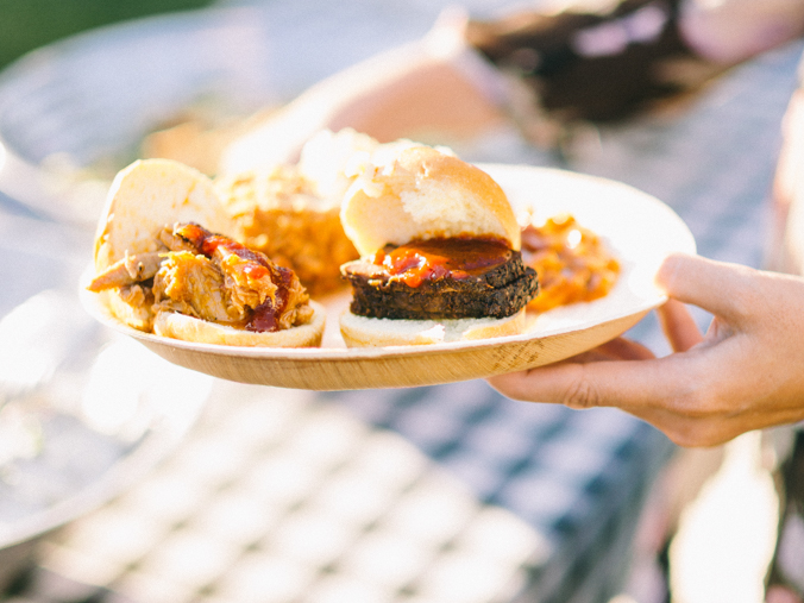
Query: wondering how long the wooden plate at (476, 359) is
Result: Approx. 0.215 m
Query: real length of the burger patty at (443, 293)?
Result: Approx. 0.073 m
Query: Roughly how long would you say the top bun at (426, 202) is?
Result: Approx. 0.069 m
